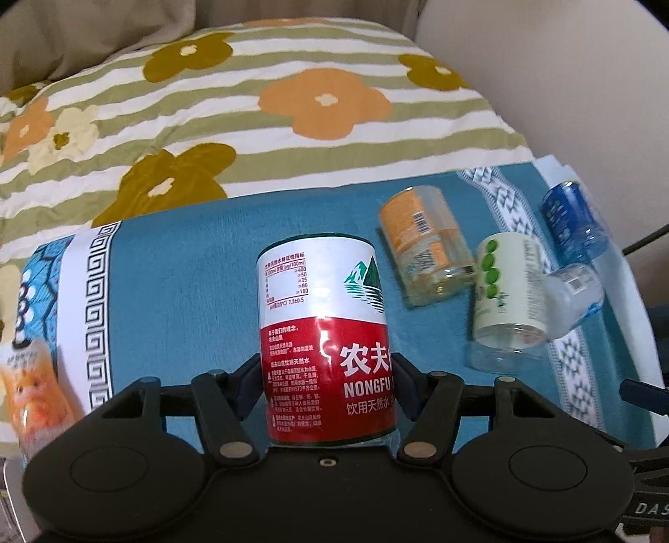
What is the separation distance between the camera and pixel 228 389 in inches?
4.09

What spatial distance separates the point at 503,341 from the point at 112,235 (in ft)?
1.140

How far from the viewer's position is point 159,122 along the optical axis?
529 mm

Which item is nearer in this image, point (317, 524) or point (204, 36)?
point (317, 524)

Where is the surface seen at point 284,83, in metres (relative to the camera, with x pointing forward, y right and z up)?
(0.595, -0.099, 0.472)

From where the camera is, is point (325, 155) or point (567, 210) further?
point (325, 155)

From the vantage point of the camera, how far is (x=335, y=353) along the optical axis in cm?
11.3

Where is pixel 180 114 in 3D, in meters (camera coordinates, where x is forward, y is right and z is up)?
(0.535, -0.315, 0.374)

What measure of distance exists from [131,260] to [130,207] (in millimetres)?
303

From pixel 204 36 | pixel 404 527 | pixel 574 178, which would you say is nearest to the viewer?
pixel 404 527

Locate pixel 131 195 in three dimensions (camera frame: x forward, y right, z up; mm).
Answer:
(459, -353, 169)

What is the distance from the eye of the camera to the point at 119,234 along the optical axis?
0.239 meters

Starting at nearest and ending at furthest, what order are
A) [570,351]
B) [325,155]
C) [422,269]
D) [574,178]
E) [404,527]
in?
[404,527] < [422,269] < [570,351] < [574,178] < [325,155]

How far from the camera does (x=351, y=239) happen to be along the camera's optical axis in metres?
0.131

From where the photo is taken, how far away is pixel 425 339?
0.771 feet

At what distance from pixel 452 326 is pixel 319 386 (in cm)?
16.9

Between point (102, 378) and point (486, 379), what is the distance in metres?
0.312

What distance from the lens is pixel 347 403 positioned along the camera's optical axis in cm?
10.9

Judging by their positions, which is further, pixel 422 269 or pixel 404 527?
pixel 422 269

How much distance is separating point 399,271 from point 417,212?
47 millimetres

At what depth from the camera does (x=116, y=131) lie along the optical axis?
0.520m

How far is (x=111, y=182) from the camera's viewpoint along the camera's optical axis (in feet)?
1.536

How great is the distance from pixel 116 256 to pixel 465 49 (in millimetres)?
1159
